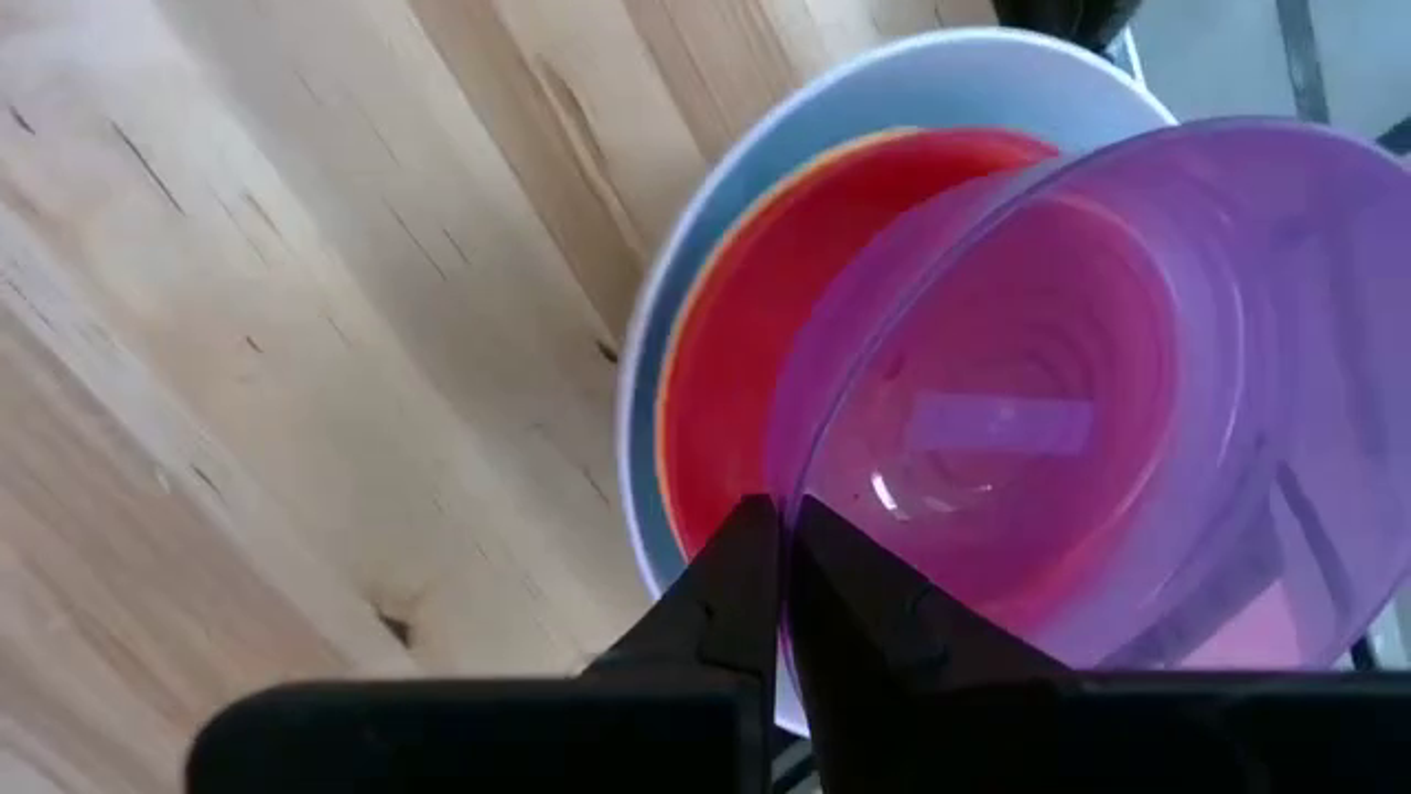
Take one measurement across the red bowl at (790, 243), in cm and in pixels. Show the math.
Physical span ≈ 8.0 cm
Edge pixels: (658, 463), (944, 131)
Span in pixels = √((944 - 658)² + (463 - 131)²) = 438 px
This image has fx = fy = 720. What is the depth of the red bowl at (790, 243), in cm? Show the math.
Distance = focal length × physical span / span in pixels = 720 × 8.0 / 438 = 13.2 cm
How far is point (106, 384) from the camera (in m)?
0.157
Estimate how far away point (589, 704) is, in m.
0.035
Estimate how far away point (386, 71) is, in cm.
16.1
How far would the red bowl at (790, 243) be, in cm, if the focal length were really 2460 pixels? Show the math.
Distance = focal length × physical span / span in pixels = 2460 × 8.0 / 438 = 44.9 cm
